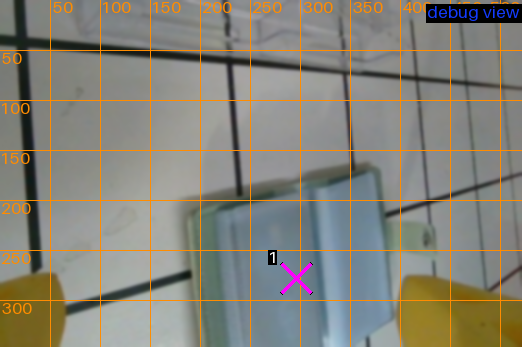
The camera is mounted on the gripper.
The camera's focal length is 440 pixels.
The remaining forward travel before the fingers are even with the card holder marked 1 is 100 mm.
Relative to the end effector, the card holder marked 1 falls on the right.
